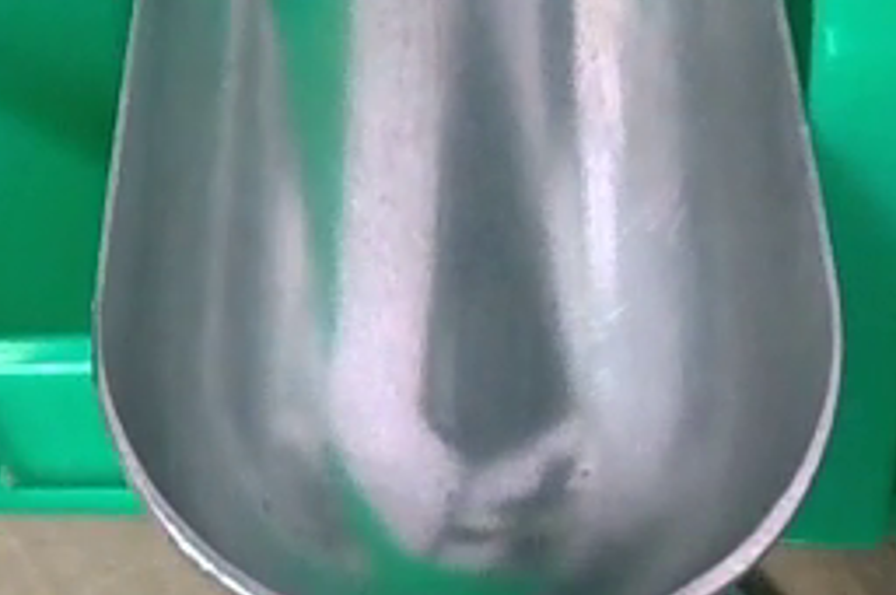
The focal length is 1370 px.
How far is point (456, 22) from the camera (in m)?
0.125
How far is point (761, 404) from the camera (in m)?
0.104
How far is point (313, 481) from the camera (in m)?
0.107
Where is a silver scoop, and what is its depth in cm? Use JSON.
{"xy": [467, 285], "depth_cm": 11.6}
